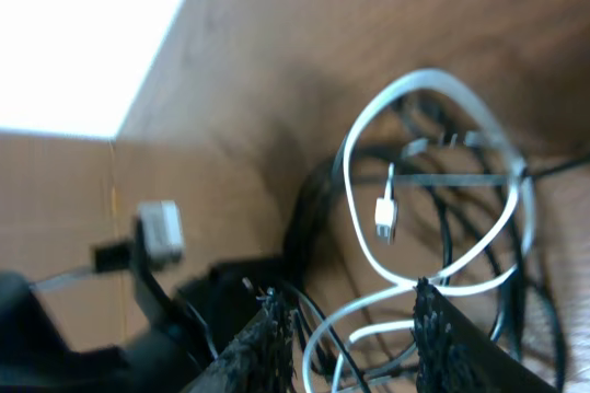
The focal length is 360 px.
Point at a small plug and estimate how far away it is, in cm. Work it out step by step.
Location: (385, 206)
Edge pixels: (382, 239), (392, 163)
Size in pixels = √((392 - 382)² + (239 - 163)²) = 77 px
Actual size ≈ 5.0 cm
Depth = focal length × actual size / size in pixels = 360 × 5.0 / 77 = 23.4 cm
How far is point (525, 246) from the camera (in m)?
0.170
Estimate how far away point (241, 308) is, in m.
0.227
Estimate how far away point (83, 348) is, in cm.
73.9
